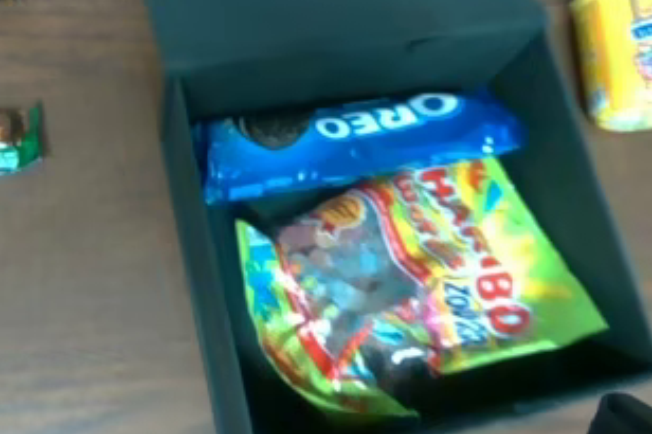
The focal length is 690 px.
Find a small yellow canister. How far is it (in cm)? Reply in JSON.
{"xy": [642, 89], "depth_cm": 38.5}
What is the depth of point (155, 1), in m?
0.339
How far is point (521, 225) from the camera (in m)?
0.379
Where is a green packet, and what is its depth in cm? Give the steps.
Pixel: (411, 282)
Endpoints: (383, 177), (445, 373)
Apparent size = √((445 − 383)² + (373 − 177)²) = 206 px
Real size ≈ 10.5 cm
Depth = focal length × real size ÷ apparent size = 690 × 10.5 ÷ 206 = 35.2 cm
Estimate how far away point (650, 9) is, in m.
0.396
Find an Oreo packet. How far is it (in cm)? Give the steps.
Pixel: (274, 153)
Endpoints: (355, 105), (365, 176)
Apparent size = √((365 − 355)² + (176 − 105)²) = 72 px
Real size ≈ 3.7 cm
Depth = focal length × real size ÷ apparent size = 690 × 3.7 ÷ 72 = 35.5 cm
